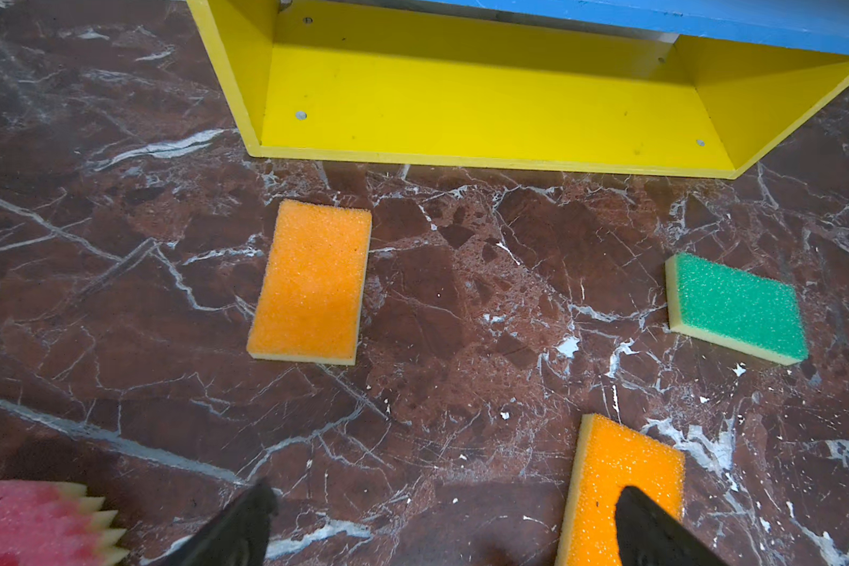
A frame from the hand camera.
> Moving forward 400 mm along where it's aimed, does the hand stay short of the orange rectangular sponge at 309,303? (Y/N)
N
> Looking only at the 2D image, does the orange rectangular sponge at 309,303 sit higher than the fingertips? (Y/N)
Y.
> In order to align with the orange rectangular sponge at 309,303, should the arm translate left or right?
Left, as far as I can tell.
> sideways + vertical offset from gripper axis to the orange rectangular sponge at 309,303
You'd move 92 mm left and 26 mm down.
